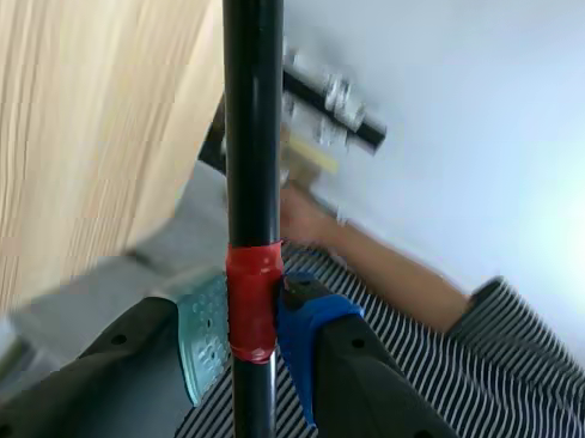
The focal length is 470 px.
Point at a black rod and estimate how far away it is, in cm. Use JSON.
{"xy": [253, 131], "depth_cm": 10.3}
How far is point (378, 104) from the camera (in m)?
1.68
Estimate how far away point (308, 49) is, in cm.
164.7
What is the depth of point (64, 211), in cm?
32.6
